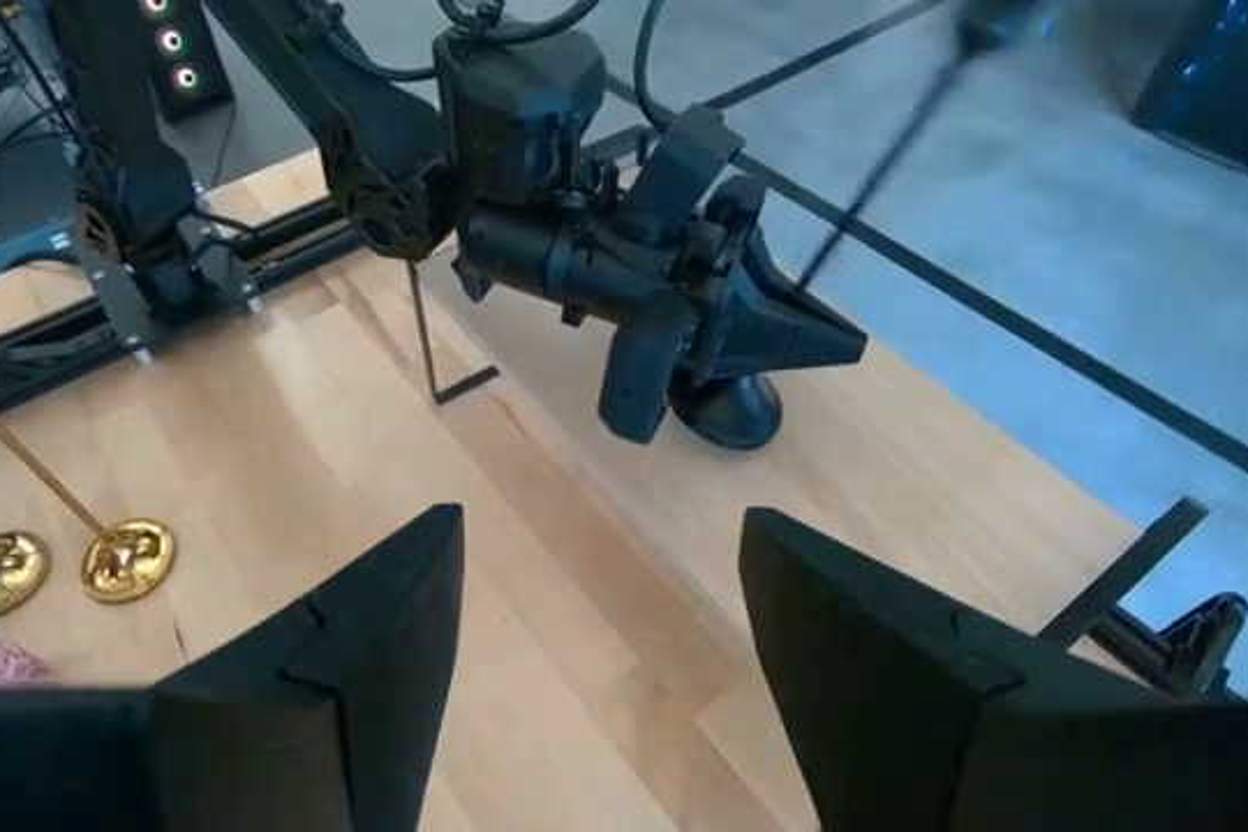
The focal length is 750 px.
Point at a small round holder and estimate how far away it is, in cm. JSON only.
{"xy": [130, 555], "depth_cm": 53.6}
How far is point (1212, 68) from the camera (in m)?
2.083
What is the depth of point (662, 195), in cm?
34.8
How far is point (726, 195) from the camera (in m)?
0.412
